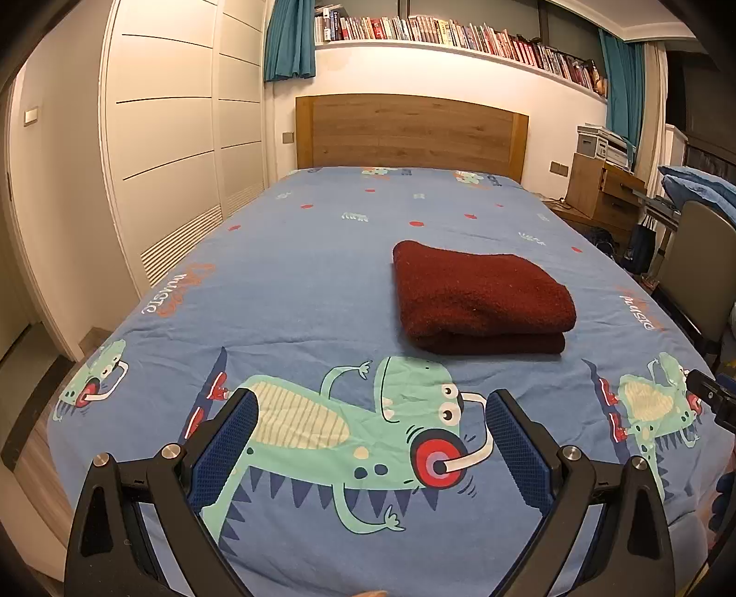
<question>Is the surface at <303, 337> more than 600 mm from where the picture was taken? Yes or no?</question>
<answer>No</answer>
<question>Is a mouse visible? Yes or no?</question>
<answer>No</answer>
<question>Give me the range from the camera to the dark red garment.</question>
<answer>337 mm</answer>
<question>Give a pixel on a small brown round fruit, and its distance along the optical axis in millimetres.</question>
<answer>Not visible</answer>
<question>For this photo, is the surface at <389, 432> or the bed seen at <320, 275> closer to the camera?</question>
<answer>The surface at <389, 432></answer>
